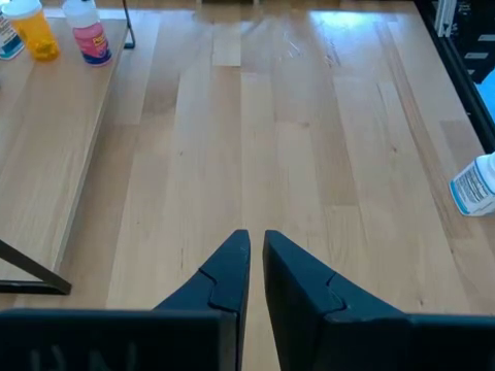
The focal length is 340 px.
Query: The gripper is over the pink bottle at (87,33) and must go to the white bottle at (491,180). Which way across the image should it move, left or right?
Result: Right.
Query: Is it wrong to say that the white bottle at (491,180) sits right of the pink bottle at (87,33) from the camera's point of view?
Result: No.
